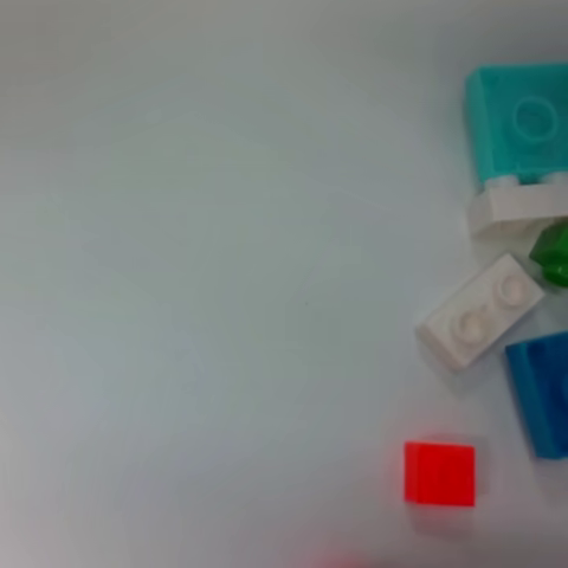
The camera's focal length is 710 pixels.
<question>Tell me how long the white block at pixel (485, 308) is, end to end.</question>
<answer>3.2 cm.</answer>
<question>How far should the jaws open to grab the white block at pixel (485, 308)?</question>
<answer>1.6 cm.</answer>
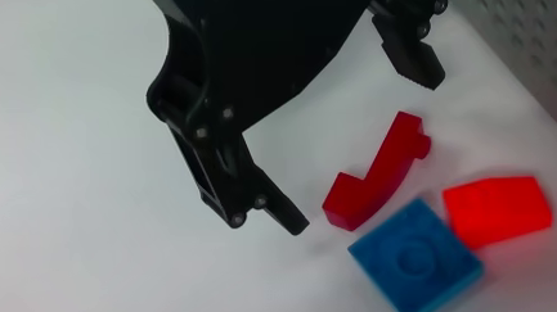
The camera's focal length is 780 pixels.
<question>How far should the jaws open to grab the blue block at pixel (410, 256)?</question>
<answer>3.1 cm.</answer>
